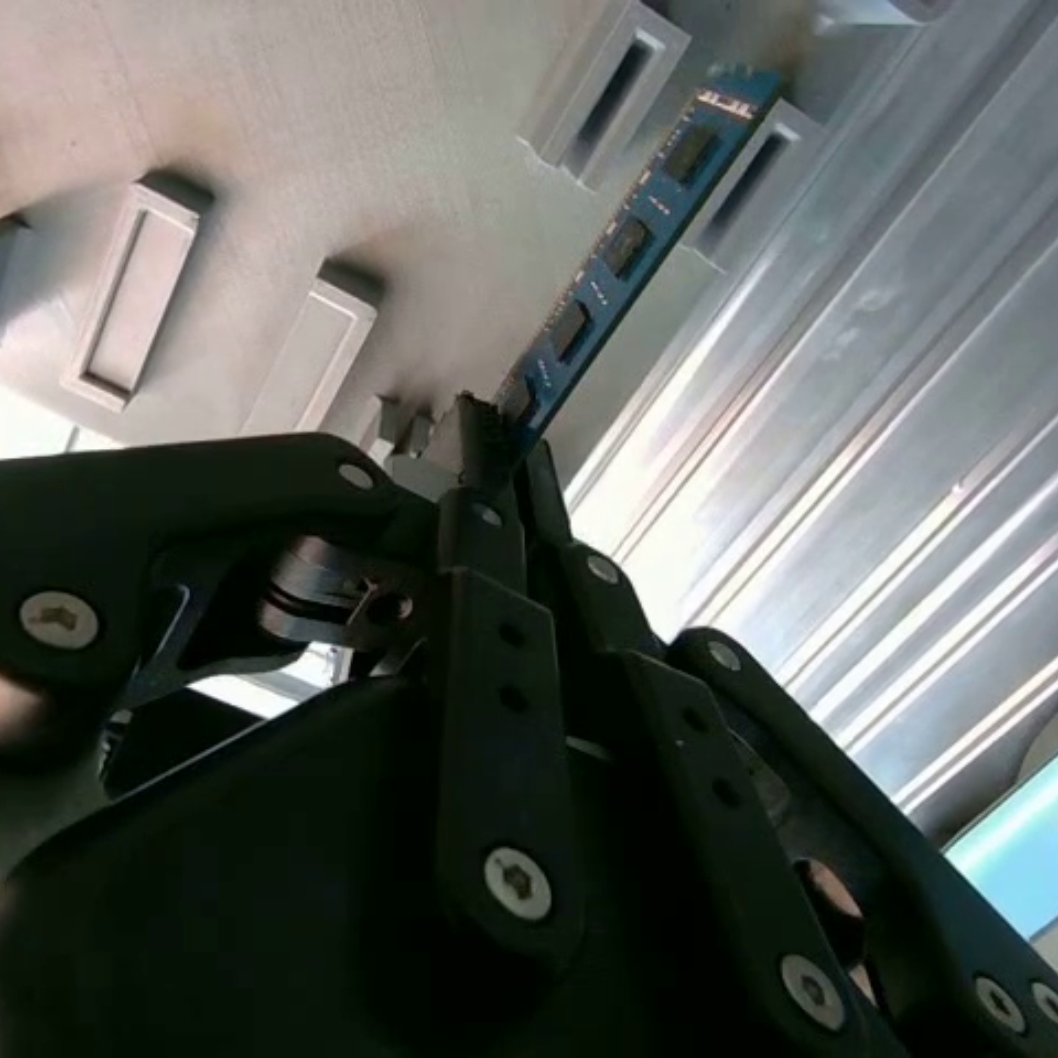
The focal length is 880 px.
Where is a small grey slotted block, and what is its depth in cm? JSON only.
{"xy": [157, 225], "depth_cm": 20.8}
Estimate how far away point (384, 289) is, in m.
0.23
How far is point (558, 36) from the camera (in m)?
0.20
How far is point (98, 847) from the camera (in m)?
0.06
